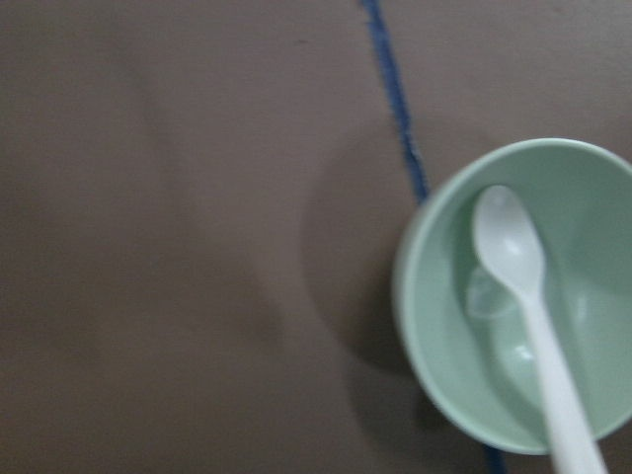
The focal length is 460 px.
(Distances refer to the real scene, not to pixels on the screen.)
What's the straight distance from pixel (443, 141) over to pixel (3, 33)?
About 20.7 centimetres

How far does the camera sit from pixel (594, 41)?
About 24.6 centimetres

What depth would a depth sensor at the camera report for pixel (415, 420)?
About 24.8 centimetres

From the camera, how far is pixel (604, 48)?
About 24.8 centimetres

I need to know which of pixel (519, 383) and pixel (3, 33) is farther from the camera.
Pixel (519, 383)

